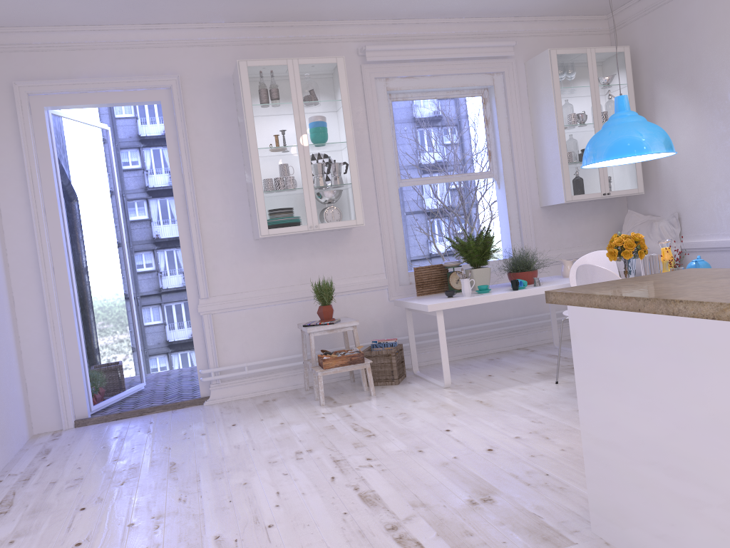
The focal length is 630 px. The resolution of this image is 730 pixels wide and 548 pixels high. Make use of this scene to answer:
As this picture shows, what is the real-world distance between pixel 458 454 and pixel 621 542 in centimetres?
115

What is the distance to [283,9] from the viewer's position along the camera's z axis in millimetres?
4799

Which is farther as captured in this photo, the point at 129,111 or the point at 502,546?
the point at 129,111

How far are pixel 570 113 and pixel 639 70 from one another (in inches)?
34.5

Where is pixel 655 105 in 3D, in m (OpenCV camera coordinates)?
(2.55, -1.47, 5.55)

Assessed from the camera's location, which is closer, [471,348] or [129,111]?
[471,348]

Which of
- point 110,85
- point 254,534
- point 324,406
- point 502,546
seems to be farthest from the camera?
point 110,85

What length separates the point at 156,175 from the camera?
26.3 ft

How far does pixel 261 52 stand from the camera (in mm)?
5072

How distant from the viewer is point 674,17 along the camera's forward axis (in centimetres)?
523

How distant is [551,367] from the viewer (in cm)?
476

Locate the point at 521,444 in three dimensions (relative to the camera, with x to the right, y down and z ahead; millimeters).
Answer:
(786, 854, 3176)

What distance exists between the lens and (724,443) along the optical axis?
1589mm

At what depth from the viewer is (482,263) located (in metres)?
5.03

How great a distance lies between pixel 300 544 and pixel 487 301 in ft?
8.41

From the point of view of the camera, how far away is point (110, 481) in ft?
11.1

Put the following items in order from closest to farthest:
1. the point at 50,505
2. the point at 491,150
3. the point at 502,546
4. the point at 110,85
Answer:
the point at 502,546 < the point at 50,505 < the point at 110,85 < the point at 491,150

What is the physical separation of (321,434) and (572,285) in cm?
210

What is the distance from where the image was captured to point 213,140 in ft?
16.3

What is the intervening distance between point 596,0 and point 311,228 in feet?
10.5

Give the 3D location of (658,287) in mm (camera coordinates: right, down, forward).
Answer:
(926, 42, 1996)

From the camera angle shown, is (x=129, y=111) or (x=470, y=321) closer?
(x=470, y=321)

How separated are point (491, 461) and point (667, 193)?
3.65 m
